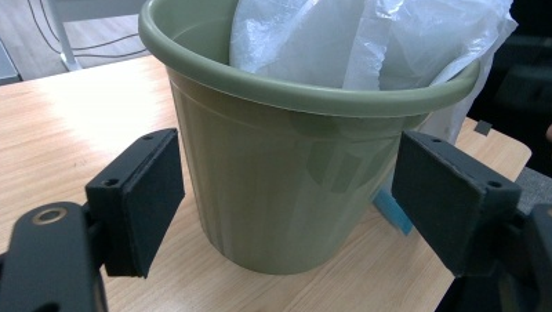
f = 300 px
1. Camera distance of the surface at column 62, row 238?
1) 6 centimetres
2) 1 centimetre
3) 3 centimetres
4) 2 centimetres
1)
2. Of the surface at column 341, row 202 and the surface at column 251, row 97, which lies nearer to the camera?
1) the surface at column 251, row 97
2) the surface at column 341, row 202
1)
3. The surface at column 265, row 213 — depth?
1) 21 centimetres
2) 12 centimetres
1)
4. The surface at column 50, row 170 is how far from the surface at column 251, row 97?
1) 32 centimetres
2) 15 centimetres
1)
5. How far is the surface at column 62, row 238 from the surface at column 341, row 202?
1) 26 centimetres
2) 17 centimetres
2)
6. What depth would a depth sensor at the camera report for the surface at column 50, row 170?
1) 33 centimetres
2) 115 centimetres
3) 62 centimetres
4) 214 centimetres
1)
